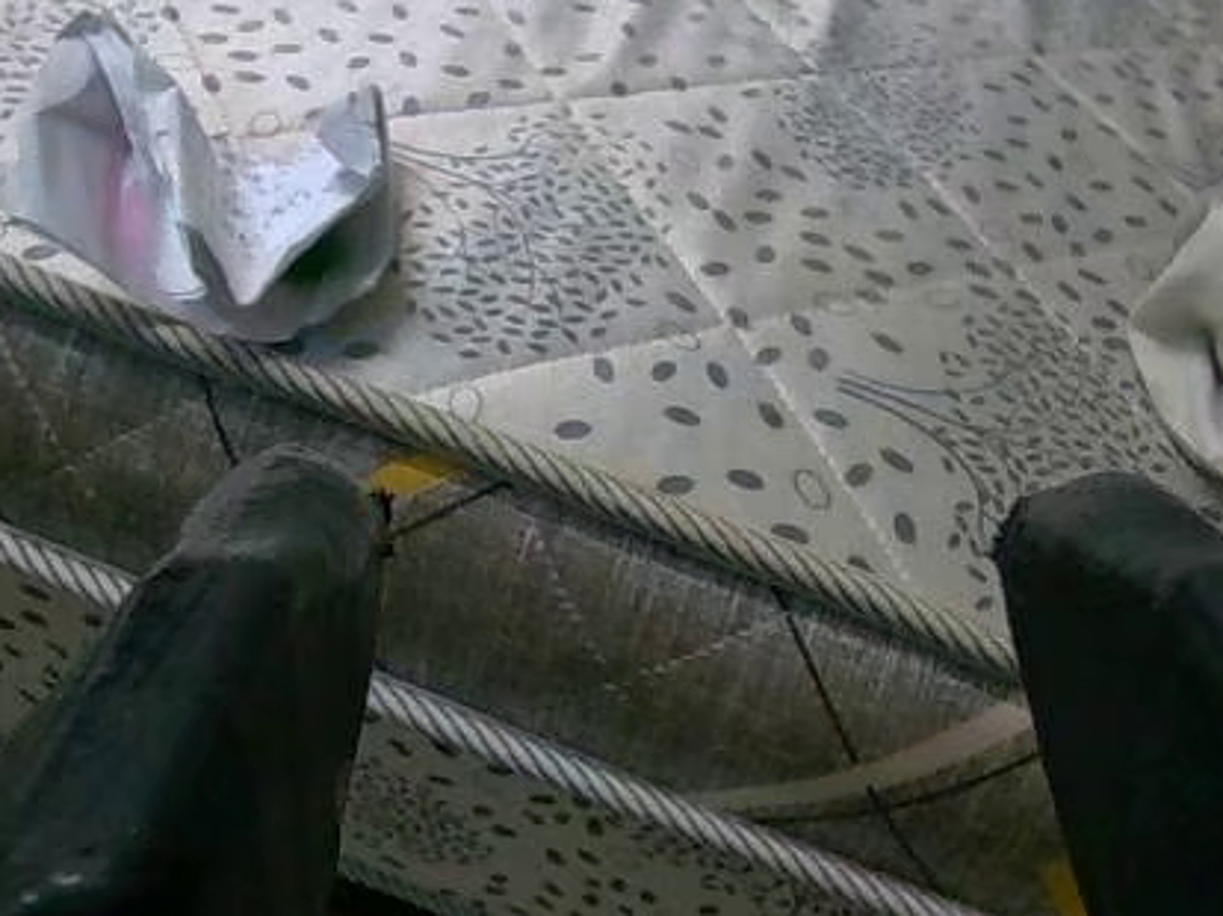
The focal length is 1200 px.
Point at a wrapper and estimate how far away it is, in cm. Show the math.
Pixel: (193, 205)
Opposite edges: (16, 134), (398, 238)
Size in the image = √((398 - 16)² + (238 - 134)²) = 396 px
Real size ≈ 8.3 cm
Distance from the camera = focal length × real size / size in the image = 1200 × 8.3 / 396 = 25.2 cm
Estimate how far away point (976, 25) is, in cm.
44.7
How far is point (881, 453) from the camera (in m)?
0.292
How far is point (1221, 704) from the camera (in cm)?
6.8
